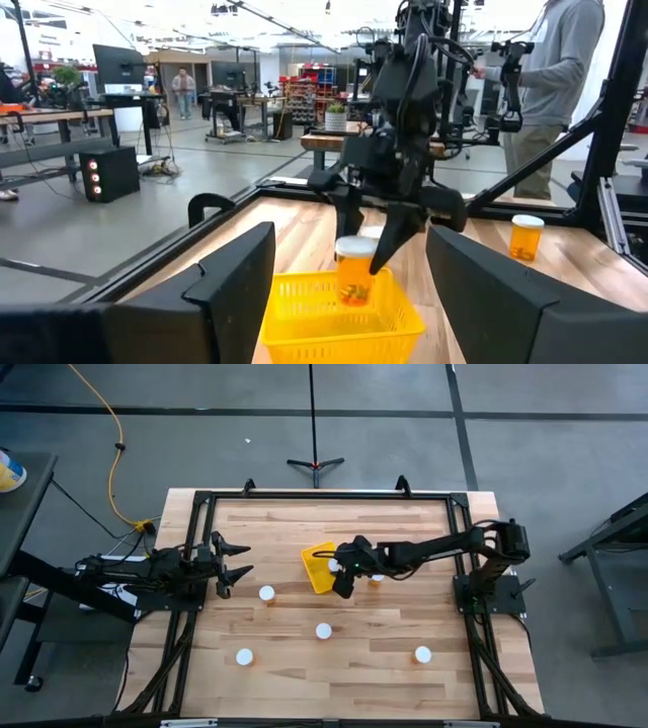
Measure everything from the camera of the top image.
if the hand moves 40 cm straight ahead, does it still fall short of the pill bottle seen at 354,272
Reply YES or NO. NO
